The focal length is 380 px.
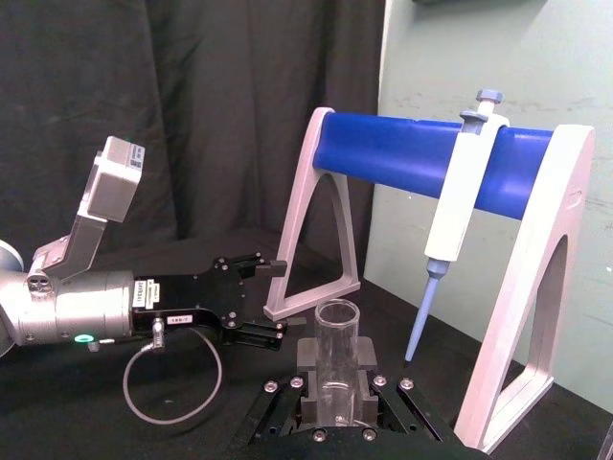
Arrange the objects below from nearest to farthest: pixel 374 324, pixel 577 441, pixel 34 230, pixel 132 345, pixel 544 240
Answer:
pixel 544 240, pixel 577 441, pixel 132 345, pixel 374 324, pixel 34 230

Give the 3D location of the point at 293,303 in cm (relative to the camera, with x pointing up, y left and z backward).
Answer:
(-10.5, 1.8, -54.7)

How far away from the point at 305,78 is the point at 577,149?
2.107ft

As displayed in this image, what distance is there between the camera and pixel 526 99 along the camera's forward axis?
65.9 centimetres

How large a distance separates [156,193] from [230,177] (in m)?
0.157

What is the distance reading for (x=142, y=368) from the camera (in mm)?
420

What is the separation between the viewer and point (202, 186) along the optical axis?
79.0 cm

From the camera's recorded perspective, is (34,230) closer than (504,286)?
No

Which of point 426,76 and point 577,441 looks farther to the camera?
point 426,76

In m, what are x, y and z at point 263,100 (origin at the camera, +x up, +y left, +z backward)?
(0.273, 0.087, -0.787)

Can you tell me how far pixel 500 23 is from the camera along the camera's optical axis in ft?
2.182

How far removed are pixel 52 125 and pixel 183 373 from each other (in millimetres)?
468

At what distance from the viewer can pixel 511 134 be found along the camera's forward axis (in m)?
0.298

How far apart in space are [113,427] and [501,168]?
413 mm

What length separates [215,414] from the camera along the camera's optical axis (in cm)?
36.6

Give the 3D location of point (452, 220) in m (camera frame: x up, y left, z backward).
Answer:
(0.008, -0.117, -0.301)

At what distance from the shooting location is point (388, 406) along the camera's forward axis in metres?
0.129

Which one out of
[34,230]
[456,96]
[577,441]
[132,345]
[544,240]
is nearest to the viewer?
[544,240]

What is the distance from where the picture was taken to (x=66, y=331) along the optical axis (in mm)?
298

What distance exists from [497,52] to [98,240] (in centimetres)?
72.7

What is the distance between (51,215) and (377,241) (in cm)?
76.8

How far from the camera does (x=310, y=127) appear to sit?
481mm
